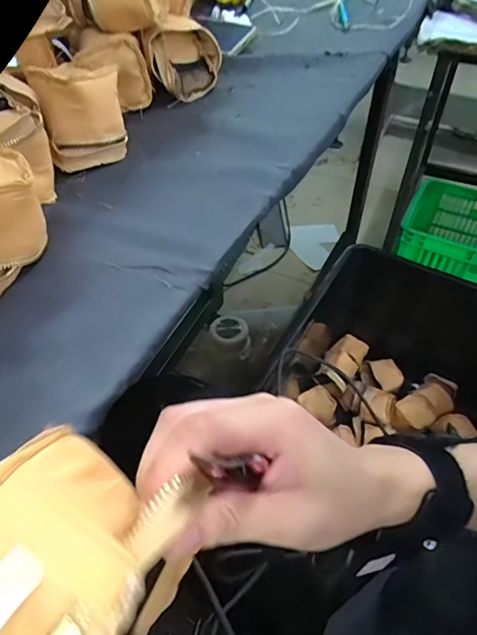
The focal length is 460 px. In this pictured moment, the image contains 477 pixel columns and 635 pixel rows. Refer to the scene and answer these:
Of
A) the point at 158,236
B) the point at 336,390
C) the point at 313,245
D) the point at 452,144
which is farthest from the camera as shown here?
the point at 452,144

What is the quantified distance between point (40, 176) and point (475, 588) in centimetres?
45.1

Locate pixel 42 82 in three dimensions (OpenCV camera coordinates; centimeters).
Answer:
(-17.7, -21.1, 41.4)

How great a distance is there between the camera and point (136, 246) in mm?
360

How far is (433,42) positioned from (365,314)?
28.80 inches

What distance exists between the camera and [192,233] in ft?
1.23

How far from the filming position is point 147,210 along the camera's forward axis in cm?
39.2

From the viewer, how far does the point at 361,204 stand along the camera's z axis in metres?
1.24

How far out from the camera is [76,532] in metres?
0.17

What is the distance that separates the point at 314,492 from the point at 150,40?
49.4 cm

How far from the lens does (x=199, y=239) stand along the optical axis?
1.210 ft

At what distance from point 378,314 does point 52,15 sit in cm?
103.6

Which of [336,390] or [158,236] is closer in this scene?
[158,236]

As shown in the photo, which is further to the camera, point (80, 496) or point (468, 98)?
point (468, 98)

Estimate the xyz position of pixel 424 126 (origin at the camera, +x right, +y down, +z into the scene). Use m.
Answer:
(0.360, -0.370, 0.888)

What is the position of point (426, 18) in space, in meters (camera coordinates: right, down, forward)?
(0.300, -0.476, 0.732)

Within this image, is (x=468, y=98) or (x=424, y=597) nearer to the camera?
(x=424, y=597)

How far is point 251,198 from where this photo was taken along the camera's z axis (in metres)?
0.41

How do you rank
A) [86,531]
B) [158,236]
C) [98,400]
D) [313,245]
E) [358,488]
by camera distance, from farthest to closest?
[313,245], [158,236], [98,400], [358,488], [86,531]

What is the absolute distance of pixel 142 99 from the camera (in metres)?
0.51

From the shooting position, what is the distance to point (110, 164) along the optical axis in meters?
0.46

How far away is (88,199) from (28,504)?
30.5 cm

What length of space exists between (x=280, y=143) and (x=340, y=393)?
759 millimetres
